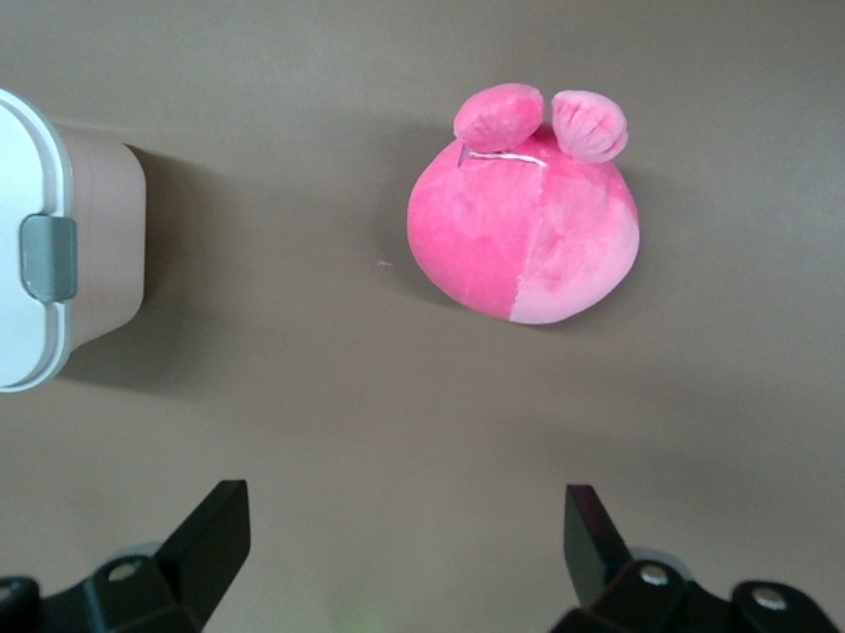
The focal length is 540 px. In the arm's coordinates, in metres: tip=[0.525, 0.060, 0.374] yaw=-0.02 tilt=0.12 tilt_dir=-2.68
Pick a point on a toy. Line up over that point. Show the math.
Toy: pixel (523, 222)
Spot straight below the gripper: (472, 298)
Error right in the picture ≈ 0.042 m
Error up in the picture ≈ 0.077 m
Picture right, in the arm's axes = (cos(yaw), sin(yaw)) = (cos(-0.02), sin(-0.02)) = (1.000, -0.020)
Picture up, in the arm's axes = (-sin(yaw), cos(yaw)) = (0.020, 1.000)
Move = error right · picture right + error up · picture up = 0.042 · (1.000, -0.020) + 0.077 · (0.020, 1.000) = (0.044, 0.076) m
Goal = tip + move = (0.525, 0.060) + (0.044, 0.076) = (0.569, 0.136) m
Distance to move = √(0.044² + 0.076²) = 0.088 m
Already lined up (within 0.02 m)? 0.088 ≥ 0.02, so no
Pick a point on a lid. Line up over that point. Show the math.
Lid: pixel (38, 231)
Spot straight below the gripper: (472, 298)
Error right in the picture ≈ -0.307 m
Error up in the picture ≈ 0.076 m
Picture right, in the arm's axes = (cos(yaw), sin(yaw)) = (cos(-0.02), sin(-0.02)) = (1.000, -0.020)
Picture up, in the arm's axes = (-sin(yaw), cos(yaw)) = (0.020, 1.000)
Move = error right · picture right + error up · picture up = -0.307 · (1.000, -0.020) + 0.076 · (0.020, 1.000) = (-0.305, 0.082) m
Goal = tip + move = (0.525, 0.060) + (-0.305, 0.082) = (0.220, 0.142) m
Distance to move = √((-0.305)² + 0.082²) = 0.316 m
Already lined up (within 0.02 m)? 0.316 ≥ 0.02, so no
